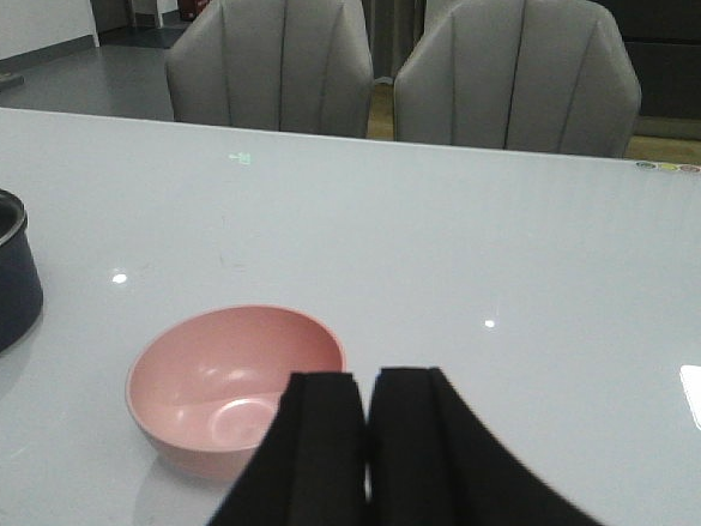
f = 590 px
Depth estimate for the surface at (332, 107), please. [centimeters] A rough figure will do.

From the viewpoint of this photo, the surface at (332, 107) is 128 cm away.

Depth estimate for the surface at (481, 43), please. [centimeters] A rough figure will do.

From the viewpoint of this photo, the surface at (481, 43) is 119 cm away.

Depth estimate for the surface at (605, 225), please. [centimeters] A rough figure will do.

From the viewpoint of this photo, the surface at (605, 225) is 65 cm away.

